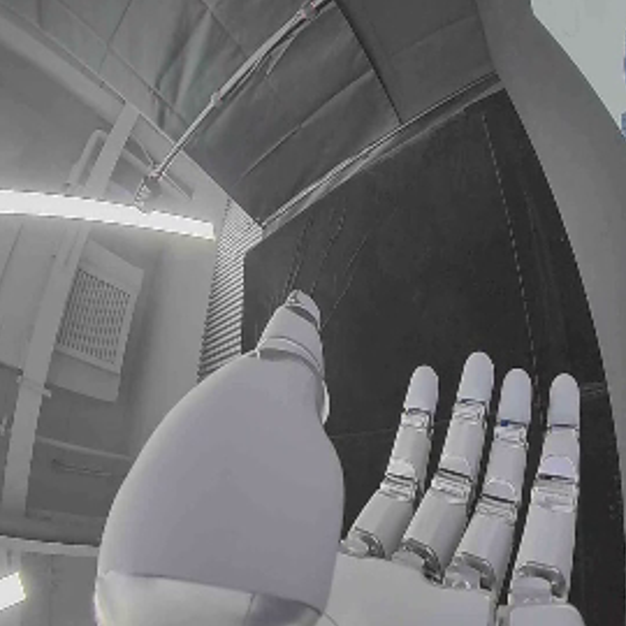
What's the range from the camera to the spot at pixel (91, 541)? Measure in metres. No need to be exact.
about 1.32m
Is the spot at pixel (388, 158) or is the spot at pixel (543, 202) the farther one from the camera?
the spot at pixel (388, 158)
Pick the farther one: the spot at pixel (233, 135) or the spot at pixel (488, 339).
the spot at pixel (233, 135)
